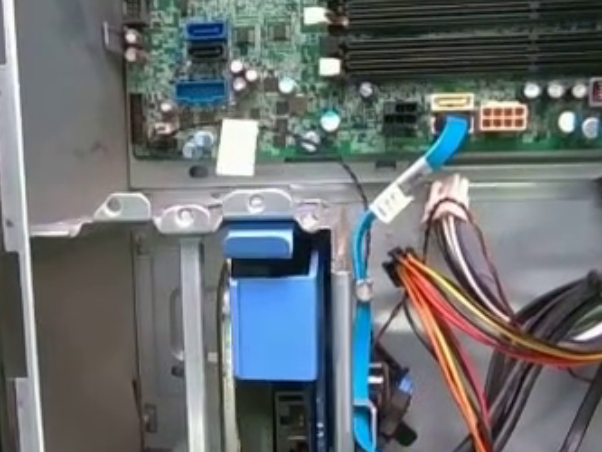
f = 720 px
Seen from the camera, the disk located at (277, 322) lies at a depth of 18.1 cm.
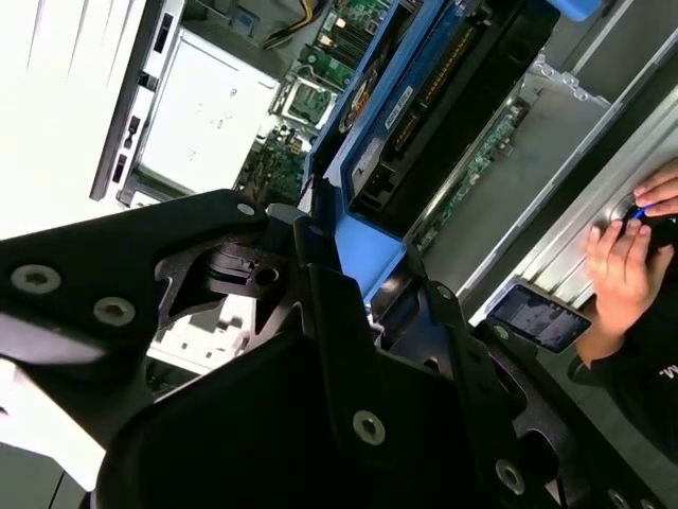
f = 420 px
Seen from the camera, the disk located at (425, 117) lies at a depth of 12.2 cm.
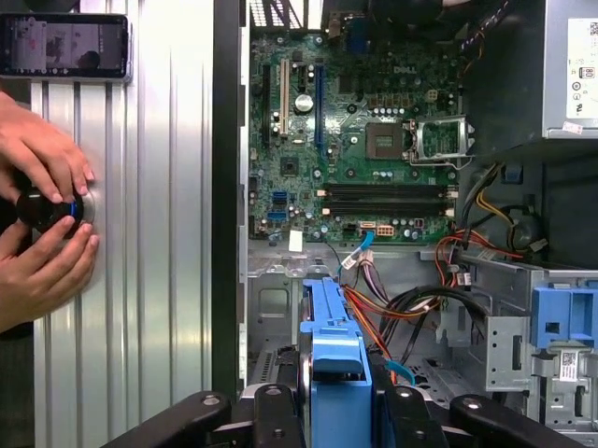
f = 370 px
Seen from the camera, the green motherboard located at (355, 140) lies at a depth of 42.9 cm.
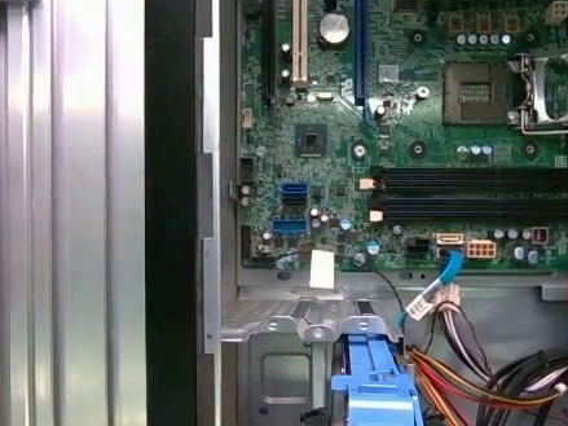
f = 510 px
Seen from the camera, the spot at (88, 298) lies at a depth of 37.9 cm.
